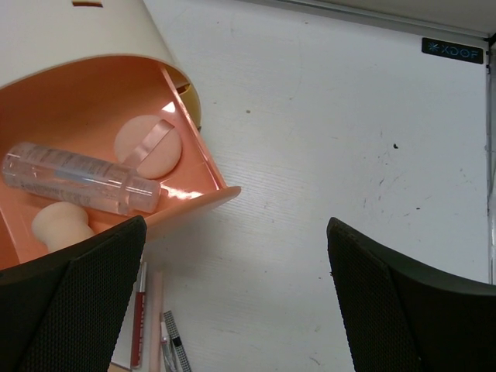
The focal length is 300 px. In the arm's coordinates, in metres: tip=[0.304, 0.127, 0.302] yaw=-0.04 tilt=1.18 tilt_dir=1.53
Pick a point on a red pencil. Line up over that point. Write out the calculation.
Red pencil: at (136, 346)
Going straight down, the gripper lands at: (241, 262)
Gap right in the image ≈ -0.133 m
Gap up in the image ≈ -0.108 m
Image right, in the arm's axes = (cos(yaw), sin(yaw)) = (cos(-0.04), sin(-0.04)) = (0.999, -0.040)
Image up, in the arm's axes = (-sin(yaw), cos(yaw)) = (0.040, 0.999)
Move = gap right · image right + gap up · image up = -0.133 · (0.999, -0.040) + (-0.108) · (0.040, 0.999) = (-0.137, -0.103) m
Target = tip + move = (0.304, 0.127) + (-0.137, -0.103) = (0.167, 0.024) m
Length of the move = √((-0.137)² + (-0.103)²) = 0.171 m
Lined up already (within 0.02 m)? 0.171 ≥ 0.02, so no
